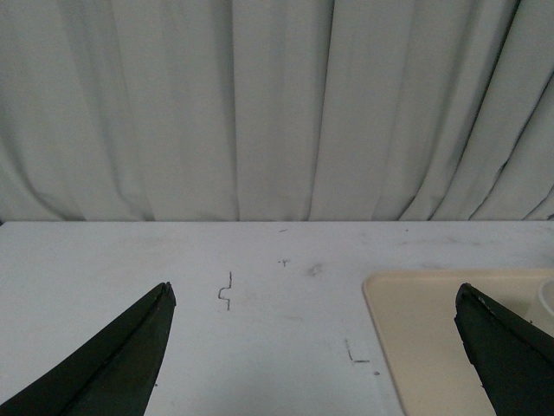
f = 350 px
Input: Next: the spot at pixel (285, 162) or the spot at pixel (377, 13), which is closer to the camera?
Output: spot at pixel (377, 13)
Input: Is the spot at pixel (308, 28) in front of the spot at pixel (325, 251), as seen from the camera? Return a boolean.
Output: true
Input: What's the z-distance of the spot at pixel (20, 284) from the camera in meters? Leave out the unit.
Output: 0.46
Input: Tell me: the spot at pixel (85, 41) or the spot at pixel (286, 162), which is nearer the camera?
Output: spot at pixel (85, 41)
